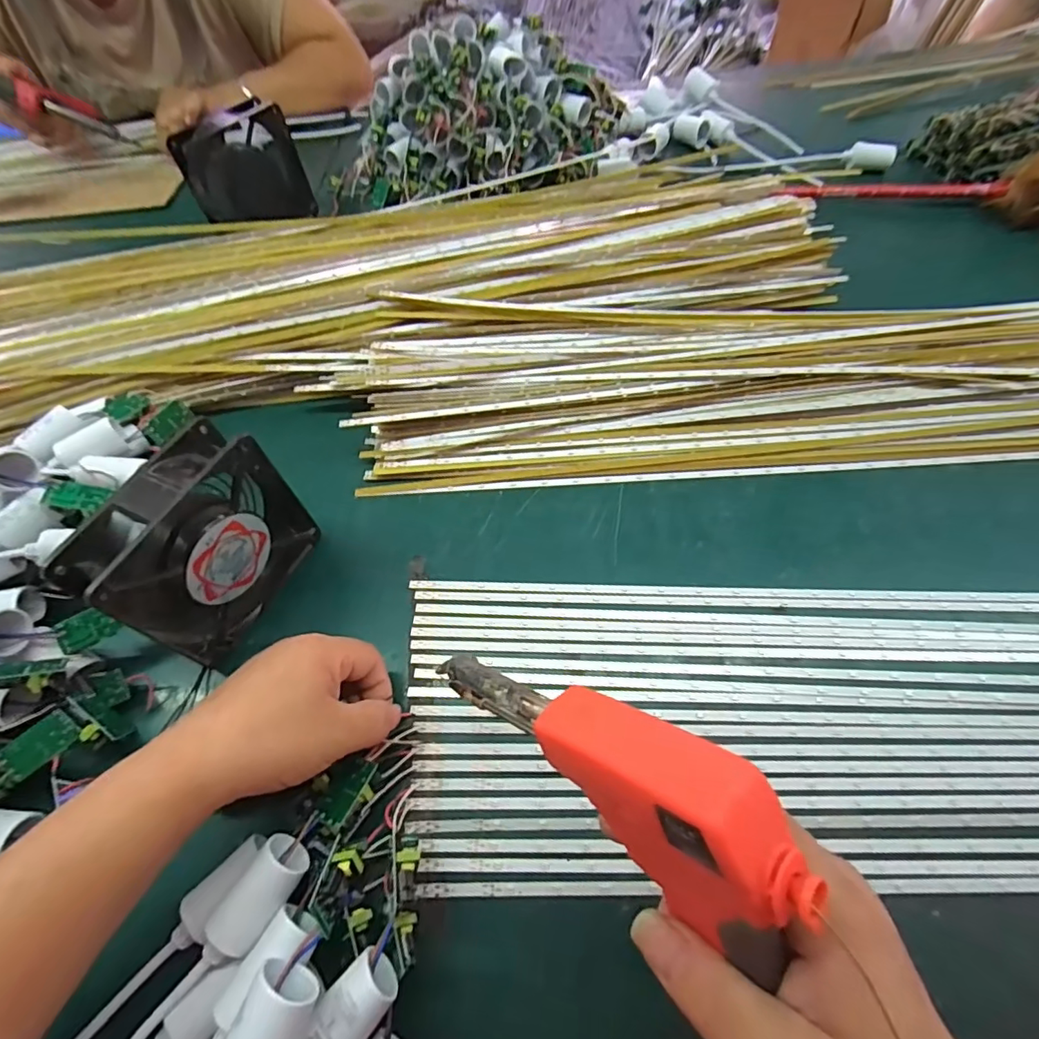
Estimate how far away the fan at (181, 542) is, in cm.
33.7
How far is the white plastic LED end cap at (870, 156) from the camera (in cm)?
62.7
